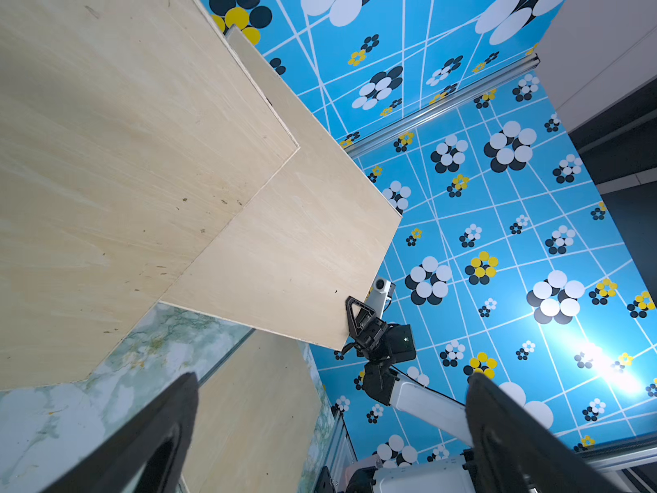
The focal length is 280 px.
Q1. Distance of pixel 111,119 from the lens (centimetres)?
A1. 15.1

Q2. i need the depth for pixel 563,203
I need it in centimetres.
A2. 76.2

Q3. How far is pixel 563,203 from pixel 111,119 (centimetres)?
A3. 98.6

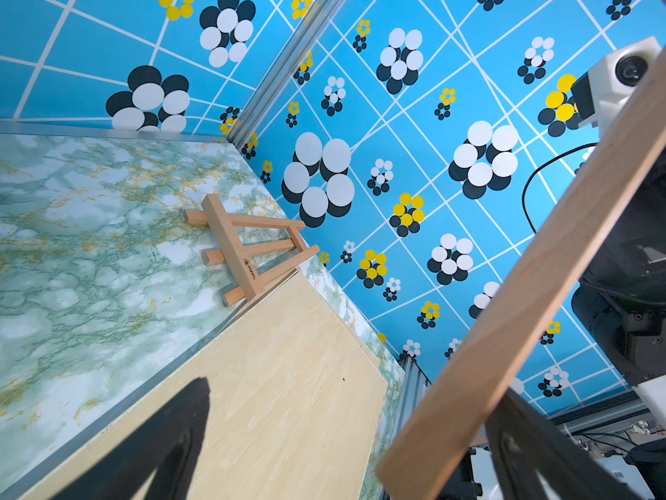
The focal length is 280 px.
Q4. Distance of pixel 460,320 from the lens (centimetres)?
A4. 69.4

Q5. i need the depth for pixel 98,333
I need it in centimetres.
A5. 32.7

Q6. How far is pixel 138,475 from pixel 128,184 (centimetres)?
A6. 50.1

